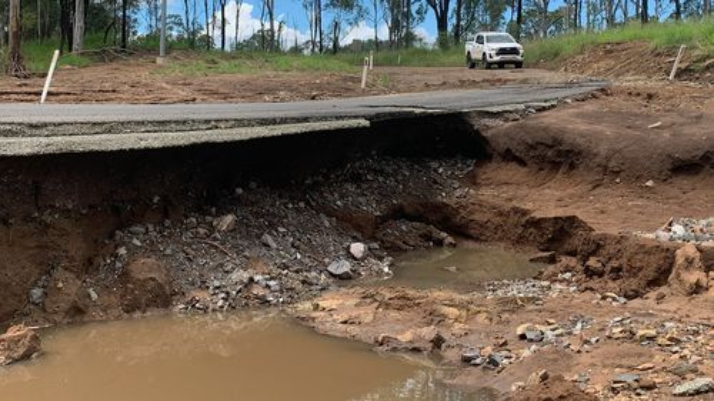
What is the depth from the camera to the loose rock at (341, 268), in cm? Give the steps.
Edges: (326, 268), (352, 268)
True size across the view: about 32.5 cm
Apparent size = 352 - 326 = 26 px
Focal length: about 750 px
Depth = focal length * true size / apparent size = 750 * 32.5 / 26 = 937.5 cm
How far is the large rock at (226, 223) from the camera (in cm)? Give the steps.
Edges: (214, 228), (237, 217)
True size across the view: about 30.2 cm
Apparent size = sqrt((237 - 214)^2 + (228 - 217)^2) = 25 px
Depth = focal length * true size / apparent size = 750 * 30.2 / 25 = 906.0 cm
